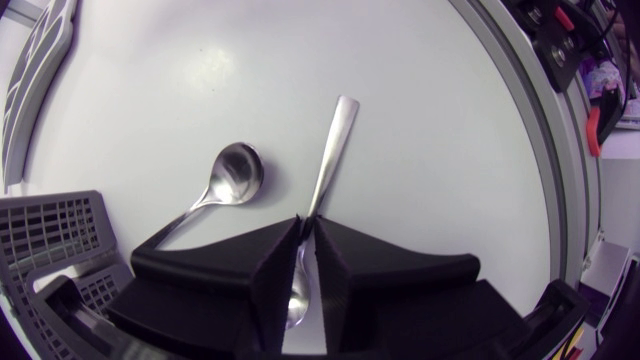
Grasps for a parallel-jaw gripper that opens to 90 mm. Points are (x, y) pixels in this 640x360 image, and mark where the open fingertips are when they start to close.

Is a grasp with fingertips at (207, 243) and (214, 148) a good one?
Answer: No

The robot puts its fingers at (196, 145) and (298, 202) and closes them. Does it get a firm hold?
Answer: Yes

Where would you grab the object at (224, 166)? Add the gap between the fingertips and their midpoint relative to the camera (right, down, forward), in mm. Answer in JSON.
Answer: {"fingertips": [[206, 152], [278, 205]], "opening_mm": 48, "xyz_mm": [-36, 8, 112]}

